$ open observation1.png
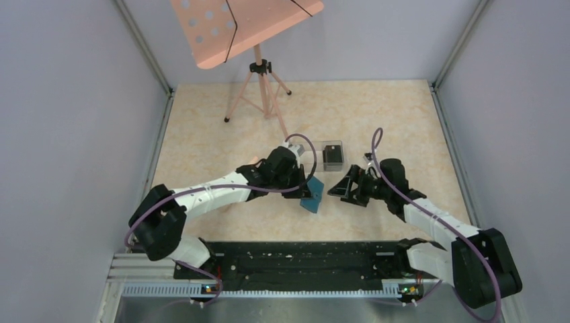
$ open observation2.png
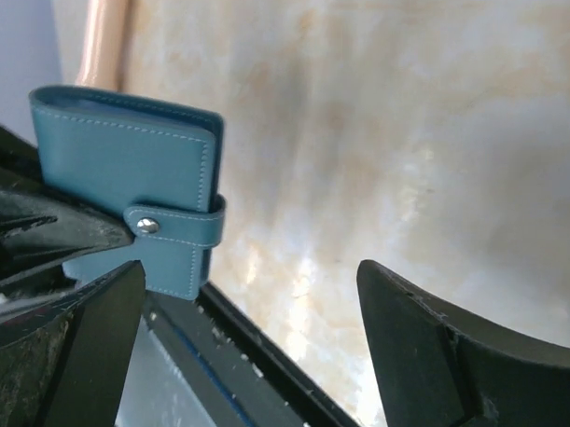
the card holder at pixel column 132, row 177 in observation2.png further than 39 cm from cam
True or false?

false

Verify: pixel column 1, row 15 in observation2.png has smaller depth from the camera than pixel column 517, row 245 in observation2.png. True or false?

false

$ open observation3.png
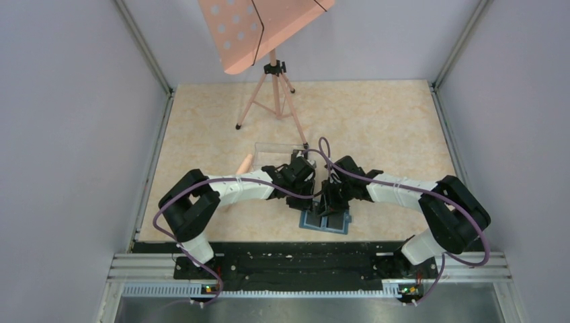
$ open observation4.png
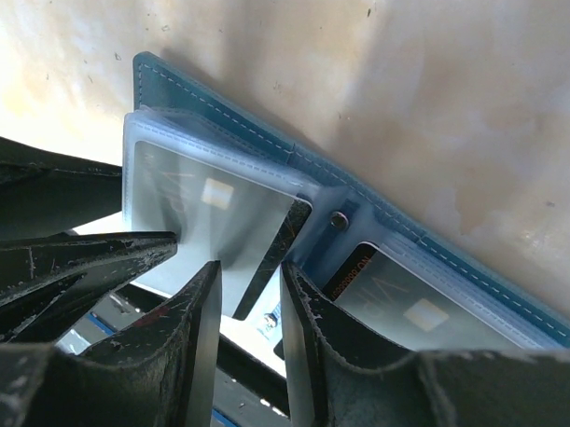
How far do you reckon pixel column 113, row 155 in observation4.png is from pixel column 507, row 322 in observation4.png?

15.9 cm

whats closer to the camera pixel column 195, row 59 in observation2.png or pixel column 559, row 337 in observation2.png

pixel column 559, row 337 in observation2.png

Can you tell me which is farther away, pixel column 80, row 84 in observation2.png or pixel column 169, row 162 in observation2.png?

pixel column 80, row 84 in observation2.png

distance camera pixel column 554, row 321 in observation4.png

10.5 cm

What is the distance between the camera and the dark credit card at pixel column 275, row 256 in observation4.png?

13.7 cm

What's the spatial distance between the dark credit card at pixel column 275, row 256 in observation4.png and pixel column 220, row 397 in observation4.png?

17.4 cm

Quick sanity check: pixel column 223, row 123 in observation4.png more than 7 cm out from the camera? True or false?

true

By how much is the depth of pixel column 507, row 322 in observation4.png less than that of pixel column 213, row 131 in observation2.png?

5.0 cm

